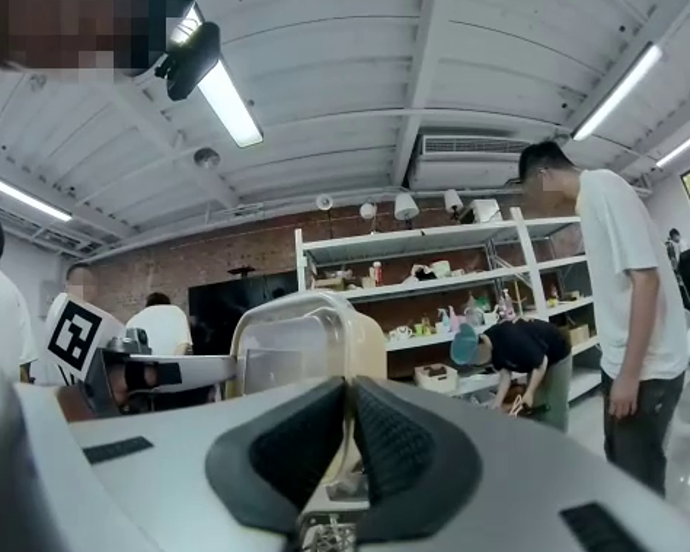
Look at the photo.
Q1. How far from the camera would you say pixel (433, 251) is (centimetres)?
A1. 229.1

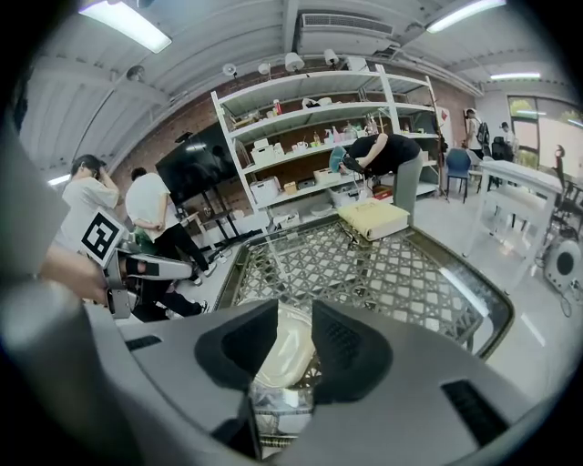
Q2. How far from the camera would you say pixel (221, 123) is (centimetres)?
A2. 110.2

